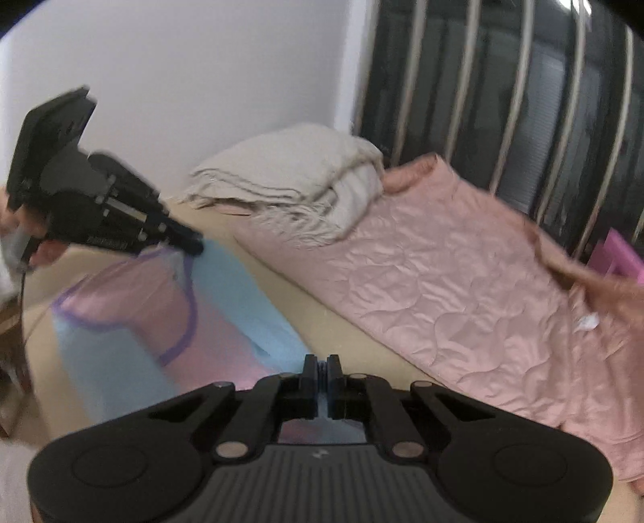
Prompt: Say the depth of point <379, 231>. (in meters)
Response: That's 0.467 m.

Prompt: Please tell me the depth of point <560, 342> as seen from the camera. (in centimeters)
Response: Estimated at 28.2 cm.

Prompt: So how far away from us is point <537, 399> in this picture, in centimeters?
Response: I'd estimate 22.7 cm.

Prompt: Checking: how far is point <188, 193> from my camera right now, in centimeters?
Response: Estimated at 49.3 cm.

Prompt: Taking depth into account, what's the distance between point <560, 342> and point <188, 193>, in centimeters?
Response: It comes to 63.1 cm.

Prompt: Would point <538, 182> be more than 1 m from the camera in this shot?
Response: No

